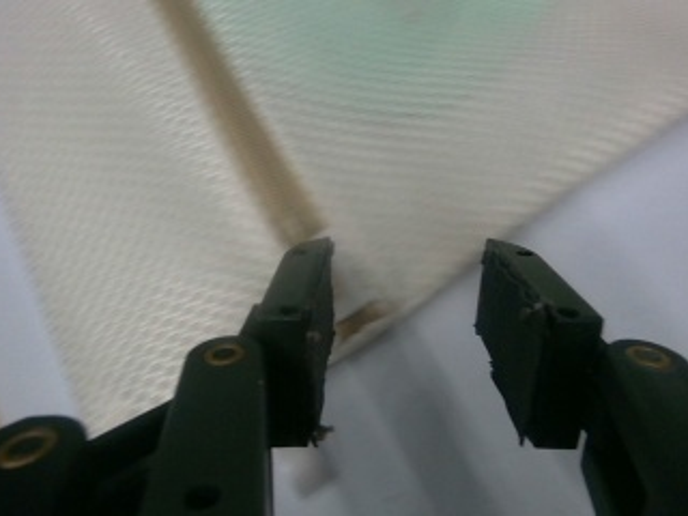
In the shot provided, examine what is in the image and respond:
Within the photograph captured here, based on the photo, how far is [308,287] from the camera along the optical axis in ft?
0.274

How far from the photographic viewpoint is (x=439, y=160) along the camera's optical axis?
0.507ft

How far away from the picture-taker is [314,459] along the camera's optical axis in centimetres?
13.2

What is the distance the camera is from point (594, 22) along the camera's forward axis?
169mm

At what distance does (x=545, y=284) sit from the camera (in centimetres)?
8.2

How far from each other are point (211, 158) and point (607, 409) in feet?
0.447

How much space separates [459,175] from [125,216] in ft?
0.361

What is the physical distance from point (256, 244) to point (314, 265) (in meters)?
0.061

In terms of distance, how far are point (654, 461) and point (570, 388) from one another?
2.4 cm

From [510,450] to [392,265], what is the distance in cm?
6.3

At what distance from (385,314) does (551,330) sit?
0.234 feet

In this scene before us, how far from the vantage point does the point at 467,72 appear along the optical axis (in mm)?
164

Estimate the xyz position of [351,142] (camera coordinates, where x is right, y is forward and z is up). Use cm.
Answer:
(0.3, 15.7, 3.9)

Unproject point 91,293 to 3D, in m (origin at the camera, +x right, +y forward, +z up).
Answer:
(-0.079, 0.148, -0.011)

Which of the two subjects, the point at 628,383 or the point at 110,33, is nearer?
the point at 628,383

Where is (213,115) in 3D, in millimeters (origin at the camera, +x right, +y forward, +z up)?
(-45, 164, 50)

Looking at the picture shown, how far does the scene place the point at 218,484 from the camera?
0.047 meters

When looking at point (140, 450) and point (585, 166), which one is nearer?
point (140, 450)

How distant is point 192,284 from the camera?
14.7 cm

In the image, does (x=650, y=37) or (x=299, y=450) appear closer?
(x=299, y=450)

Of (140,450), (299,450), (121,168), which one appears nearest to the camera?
(140,450)

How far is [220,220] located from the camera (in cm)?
15.2

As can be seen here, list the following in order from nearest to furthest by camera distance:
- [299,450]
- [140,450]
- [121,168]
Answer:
[140,450] < [299,450] < [121,168]
